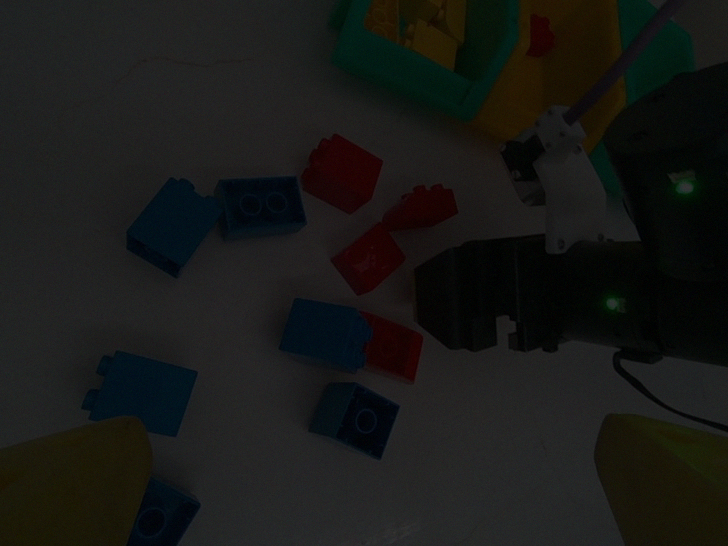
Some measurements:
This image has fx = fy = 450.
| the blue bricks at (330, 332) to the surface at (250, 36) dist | 21.5 cm |
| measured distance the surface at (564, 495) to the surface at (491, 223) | 22.6 cm |
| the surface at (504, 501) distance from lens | 32.4 cm |
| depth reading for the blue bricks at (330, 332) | 24.6 cm |
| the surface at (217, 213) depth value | 24.0 cm |
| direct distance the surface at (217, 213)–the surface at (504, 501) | 28.1 cm |
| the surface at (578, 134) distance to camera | 23.0 cm |
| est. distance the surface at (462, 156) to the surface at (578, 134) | 15.4 cm |
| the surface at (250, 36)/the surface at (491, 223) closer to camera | the surface at (250, 36) |
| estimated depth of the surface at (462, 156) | 37.9 cm |
